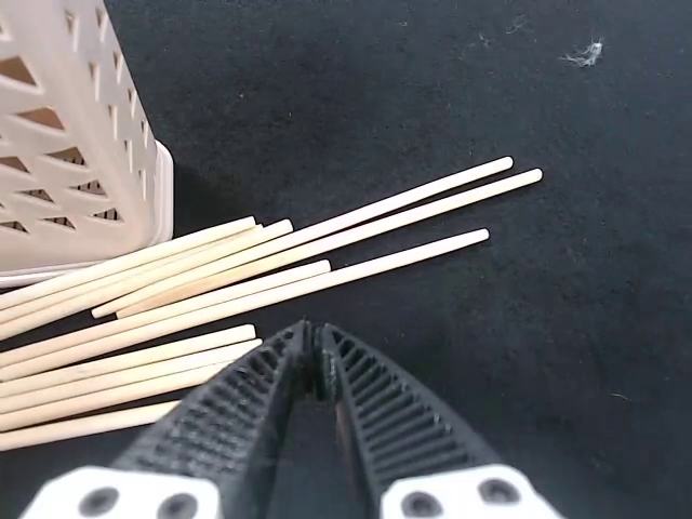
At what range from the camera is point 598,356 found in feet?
0.602

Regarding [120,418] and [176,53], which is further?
[176,53]

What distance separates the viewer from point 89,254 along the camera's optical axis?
193 mm

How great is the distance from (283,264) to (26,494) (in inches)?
4.60

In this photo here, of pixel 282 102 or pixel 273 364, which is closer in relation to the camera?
pixel 273 364

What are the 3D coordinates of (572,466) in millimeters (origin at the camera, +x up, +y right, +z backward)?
(-73, 79, -168)

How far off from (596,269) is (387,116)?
0.115 metres

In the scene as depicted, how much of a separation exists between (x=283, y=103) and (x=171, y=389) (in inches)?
5.60

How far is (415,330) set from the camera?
0.191 metres

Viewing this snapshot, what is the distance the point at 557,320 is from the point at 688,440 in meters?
0.058

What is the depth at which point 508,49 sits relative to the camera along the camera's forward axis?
0.255 meters

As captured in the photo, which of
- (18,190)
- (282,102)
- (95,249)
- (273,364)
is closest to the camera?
(273,364)

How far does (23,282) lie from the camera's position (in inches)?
7.67

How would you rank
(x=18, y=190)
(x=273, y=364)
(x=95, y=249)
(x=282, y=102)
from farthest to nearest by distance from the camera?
(x=282, y=102), (x=95, y=249), (x=18, y=190), (x=273, y=364)

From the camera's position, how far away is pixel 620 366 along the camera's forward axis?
18.2 centimetres

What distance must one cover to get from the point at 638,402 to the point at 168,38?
274 mm

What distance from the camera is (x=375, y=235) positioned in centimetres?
20.6

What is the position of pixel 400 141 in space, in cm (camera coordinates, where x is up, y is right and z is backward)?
(5.2, 2.8, -23.0)

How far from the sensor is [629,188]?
8.49 inches

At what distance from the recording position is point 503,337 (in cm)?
18.8

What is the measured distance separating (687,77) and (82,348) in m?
0.303

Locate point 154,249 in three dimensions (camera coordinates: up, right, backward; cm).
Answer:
(0.1, -7.4, -19.6)

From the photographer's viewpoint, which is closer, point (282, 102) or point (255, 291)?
point (255, 291)
